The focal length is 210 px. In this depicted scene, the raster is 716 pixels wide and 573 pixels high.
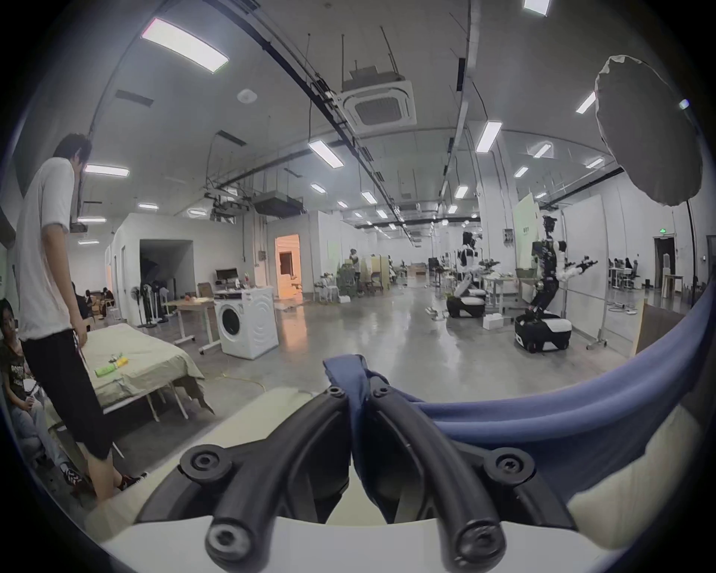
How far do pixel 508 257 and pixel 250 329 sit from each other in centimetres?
607.1

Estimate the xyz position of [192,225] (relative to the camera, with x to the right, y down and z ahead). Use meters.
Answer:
(-5.271, -1.971, 5.202)

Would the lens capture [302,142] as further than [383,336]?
Yes

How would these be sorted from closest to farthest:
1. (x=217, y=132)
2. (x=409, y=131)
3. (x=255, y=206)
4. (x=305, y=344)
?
(x=305, y=344) < (x=217, y=132) < (x=409, y=131) < (x=255, y=206)

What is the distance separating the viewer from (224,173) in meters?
6.092

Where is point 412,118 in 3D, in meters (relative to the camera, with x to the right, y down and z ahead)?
(0.841, -2.610, 2.521)

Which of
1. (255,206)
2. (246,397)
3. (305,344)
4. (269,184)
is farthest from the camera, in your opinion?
(269,184)

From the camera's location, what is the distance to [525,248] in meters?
3.170

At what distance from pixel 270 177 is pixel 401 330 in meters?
7.356

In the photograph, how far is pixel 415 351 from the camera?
2407 mm

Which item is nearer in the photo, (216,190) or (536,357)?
(536,357)

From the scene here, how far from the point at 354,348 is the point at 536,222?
11.489 ft

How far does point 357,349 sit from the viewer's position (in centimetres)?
262.7

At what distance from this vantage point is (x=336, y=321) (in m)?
4.117

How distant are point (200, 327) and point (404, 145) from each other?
7964mm

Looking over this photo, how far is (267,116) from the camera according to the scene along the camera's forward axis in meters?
4.096

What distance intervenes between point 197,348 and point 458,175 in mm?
8587

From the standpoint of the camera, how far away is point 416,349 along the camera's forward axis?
2.478 metres

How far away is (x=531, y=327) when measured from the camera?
5.856ft

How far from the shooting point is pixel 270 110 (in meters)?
3.865

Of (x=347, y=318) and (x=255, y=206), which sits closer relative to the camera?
(x=347, y=318)

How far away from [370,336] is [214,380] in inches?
86.35

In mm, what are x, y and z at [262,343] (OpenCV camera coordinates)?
(-1213, 716, 2463)
